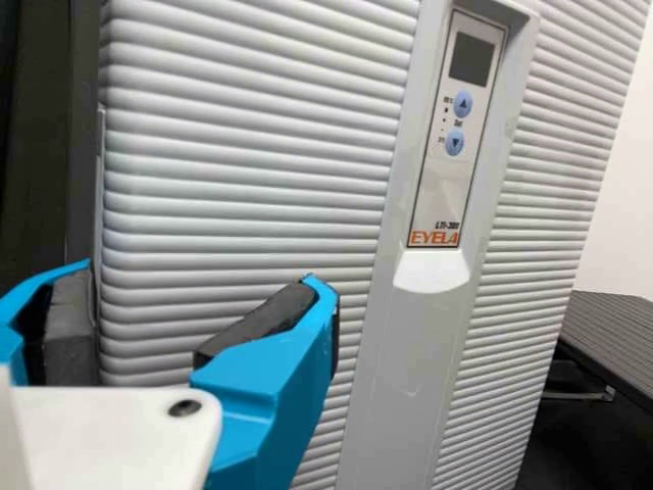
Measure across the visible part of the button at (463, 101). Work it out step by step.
Real size ≈ 1.2 cm
Endpoints: (463, 90), (463, 116)
Apparent size = 116 - 90 = 26 px
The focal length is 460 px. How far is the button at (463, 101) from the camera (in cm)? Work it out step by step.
Depth = focal length · real size / apparent size = 460 · 1.2 / 26 = 21.2 cm
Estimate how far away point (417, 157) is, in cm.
21.5
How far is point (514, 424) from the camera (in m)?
0.330
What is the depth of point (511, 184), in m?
0.257
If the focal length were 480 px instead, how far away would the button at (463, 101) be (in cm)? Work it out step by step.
Depth = focal length · real size / apparent size = 480 · 1.2 / 26 = 22.2 cm
